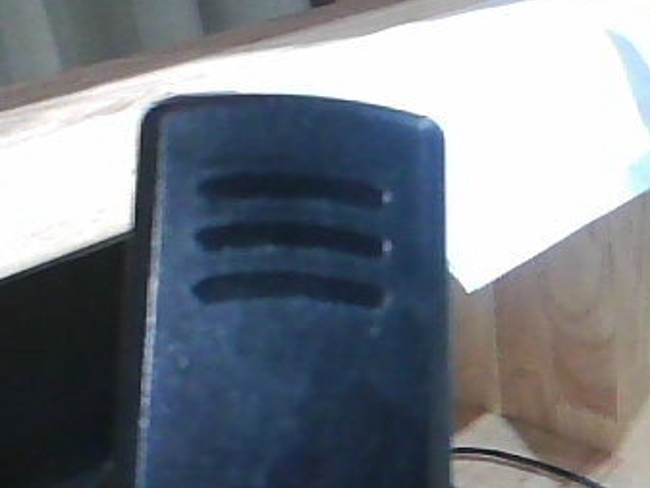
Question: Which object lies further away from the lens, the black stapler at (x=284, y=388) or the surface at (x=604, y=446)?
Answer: the surface at (x=604, y=446)

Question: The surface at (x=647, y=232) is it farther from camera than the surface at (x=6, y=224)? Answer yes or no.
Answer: yes

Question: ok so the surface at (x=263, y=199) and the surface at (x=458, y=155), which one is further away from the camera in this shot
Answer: the surface at (x=458, y=155)

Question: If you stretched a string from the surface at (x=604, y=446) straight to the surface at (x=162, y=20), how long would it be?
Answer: 48.5 cm

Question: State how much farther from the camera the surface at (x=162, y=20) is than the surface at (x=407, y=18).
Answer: 18.0 cm

